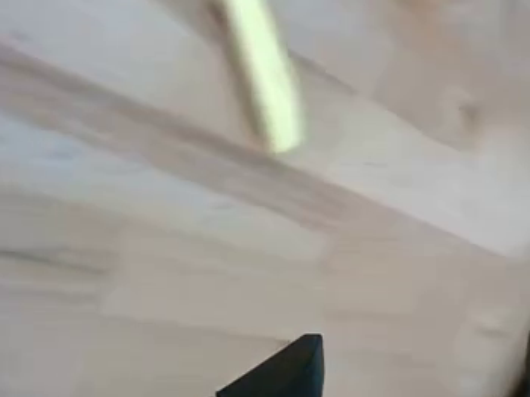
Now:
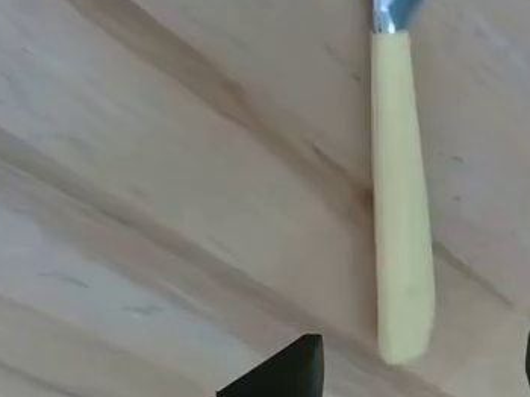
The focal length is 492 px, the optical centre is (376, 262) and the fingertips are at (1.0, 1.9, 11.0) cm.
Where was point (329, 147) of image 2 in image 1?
out of view
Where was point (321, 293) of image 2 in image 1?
[201, 103]
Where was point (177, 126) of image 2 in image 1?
out of view
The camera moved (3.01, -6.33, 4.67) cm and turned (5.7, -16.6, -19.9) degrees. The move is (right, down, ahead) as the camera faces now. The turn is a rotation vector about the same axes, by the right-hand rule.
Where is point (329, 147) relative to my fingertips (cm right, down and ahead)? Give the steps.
Same point in image 1: out of view, so can't triangulate
Estimated depth ≈ 14.5 cm
Right of the camera = (x - centre x) * depth / focal length = (329 - 376) * 14.5 / 492 = -1.4 cm
Down from the camera = (y - centre y) * depth / focal length = (147 - 262) * 14.5 / 492 = -3.4 cm
From the fingertips = (right, down, depth) - fingertips = (-1.4, -3.4, 14.5) - (1.0, 1.9, 11.0) = (-2.4, -5.3, 3.5) cm
Between the fingers? no
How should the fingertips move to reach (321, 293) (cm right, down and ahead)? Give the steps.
Same point in image 1: (201, 103)
Lens distortion: small
Without the rotation = (201, 103) rotated by (-5.7, 16.6, 19.9) degrees = (401, 138)
Parallax in y = 138 - 293 = -155 px
Pixels from centre = 138 - 262 = -124 px
Depth = (focal length * move down - pixels from centre * move ahead) / parallax = (492 * (-6.33) - (-124) * 4.67) / (-155) = (-3114.36 - (-579.08)) / (-155) = -2535.28 / (-155) = 16.4 cm
Right of the camera = (x - centre x) * depth / focal length = (321 - 376) * 16.4 / 492 = -1.8 cm
Down from the camera = (y - centre y) * depth / focal length = (293 - 262) * 16.4 / 492 = 1.0 cm
From the fingertips = (right, down, depth) - fingertips = (-1.8, 1.0, 16.4) - (1.0, 1.9, 11.0) = (-2.8, -0.9, 5.4) cm
Between the fingers? no
